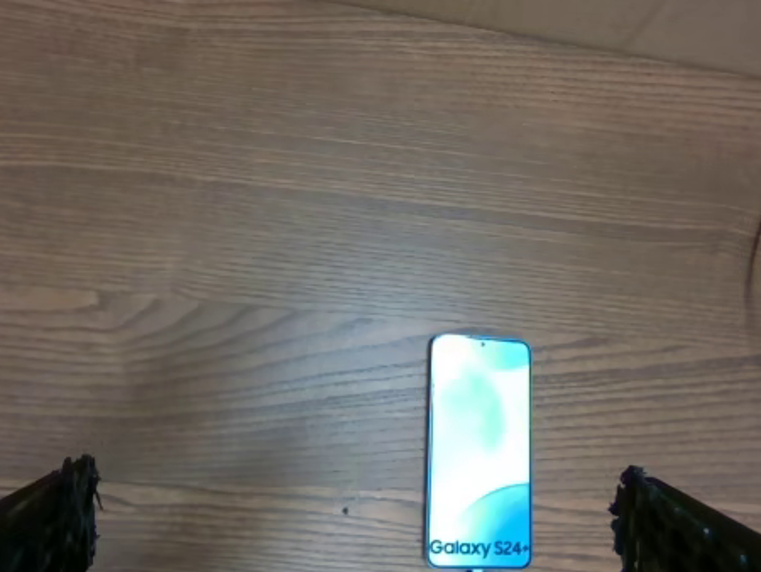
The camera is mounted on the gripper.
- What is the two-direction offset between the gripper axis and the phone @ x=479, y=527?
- Right: 80 mm, down: 226 mm.
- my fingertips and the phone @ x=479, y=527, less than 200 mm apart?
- Nope.
